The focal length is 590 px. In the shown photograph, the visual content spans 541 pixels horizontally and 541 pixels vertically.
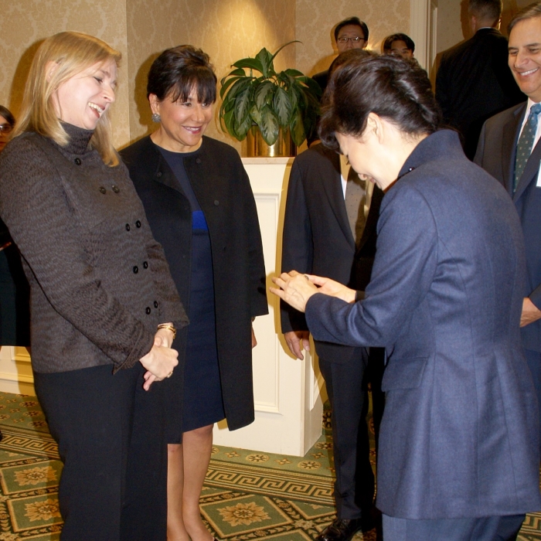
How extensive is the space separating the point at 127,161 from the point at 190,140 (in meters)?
0.24

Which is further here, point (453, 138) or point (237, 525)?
point (237, 525)

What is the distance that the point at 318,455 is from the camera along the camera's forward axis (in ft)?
9.96

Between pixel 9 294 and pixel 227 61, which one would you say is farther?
pixel 227 61

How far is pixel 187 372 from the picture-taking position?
83.4 inches

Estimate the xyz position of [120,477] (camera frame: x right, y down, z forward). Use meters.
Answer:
(-0.39, 0.54, 1.55)

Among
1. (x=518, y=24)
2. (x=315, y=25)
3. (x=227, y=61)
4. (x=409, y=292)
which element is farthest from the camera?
(x=315, y=25)

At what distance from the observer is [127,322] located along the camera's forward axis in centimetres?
150

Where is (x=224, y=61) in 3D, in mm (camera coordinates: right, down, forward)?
(-364, -1656, 4711)

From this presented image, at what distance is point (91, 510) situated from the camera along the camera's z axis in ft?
4.94

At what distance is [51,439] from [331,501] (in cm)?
162

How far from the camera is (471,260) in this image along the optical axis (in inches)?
44.6

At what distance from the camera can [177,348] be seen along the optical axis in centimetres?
199

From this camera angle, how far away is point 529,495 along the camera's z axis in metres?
1.19

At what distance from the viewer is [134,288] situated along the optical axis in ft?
5.19

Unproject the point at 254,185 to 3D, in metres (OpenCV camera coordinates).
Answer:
(-0.08, -0.42, 2.92)

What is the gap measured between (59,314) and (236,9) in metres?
4.14

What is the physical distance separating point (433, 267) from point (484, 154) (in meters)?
1.30

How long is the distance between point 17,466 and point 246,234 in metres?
1.75

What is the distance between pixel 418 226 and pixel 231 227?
43.9 inches

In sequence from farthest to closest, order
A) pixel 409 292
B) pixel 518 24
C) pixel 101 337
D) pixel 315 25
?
pixel 315 25
pixel 518 24
pixel 101 337
pixel 409 292

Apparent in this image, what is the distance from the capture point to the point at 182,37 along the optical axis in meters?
3.94

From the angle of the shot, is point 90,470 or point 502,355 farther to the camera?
point 90,470
